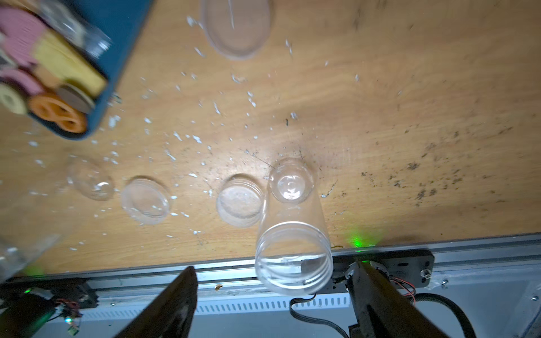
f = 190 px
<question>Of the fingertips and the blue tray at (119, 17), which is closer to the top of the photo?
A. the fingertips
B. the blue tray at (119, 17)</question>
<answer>B.</answer>
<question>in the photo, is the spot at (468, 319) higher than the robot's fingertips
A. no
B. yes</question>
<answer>A.</answer>
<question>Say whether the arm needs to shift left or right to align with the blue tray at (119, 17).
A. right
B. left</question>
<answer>B.</answer>
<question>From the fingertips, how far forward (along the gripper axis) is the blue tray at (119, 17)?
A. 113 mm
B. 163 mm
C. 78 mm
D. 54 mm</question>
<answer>B.</answer>
